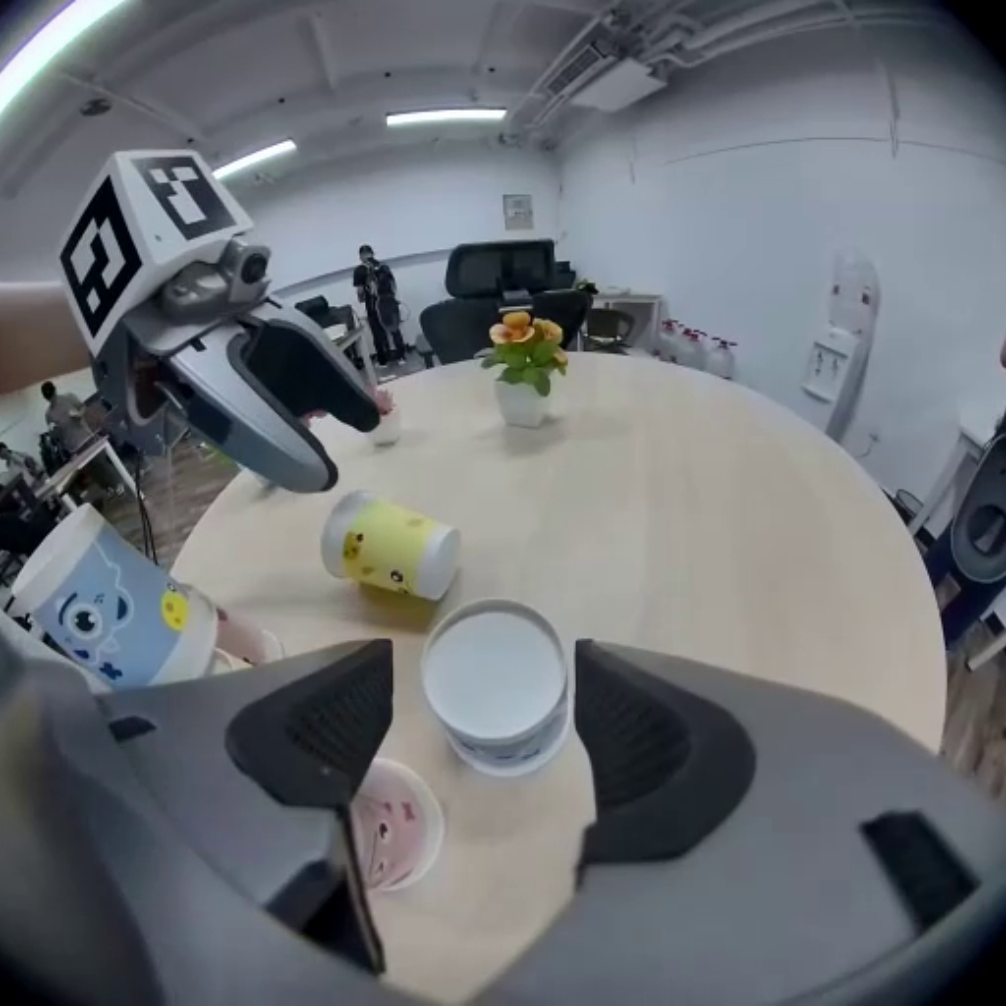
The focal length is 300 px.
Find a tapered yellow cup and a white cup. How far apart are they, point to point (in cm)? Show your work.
Tapered yellow cup: pixel (390, 549), depth ≈ 18.7 cm
White cup: pixel (500, 670), depth ≈ 9.7 cm
Gap across the image ≈ 7.2 cm
Depth gap = 18.7 - 9.7 = 9.0 cm
Straight-line distance = √(gap across the image² + depth gap²) = √(7.2² + 9.0²) = 11.5 cm
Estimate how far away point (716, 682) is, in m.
0.050
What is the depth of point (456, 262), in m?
0.701
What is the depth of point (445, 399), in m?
0.534
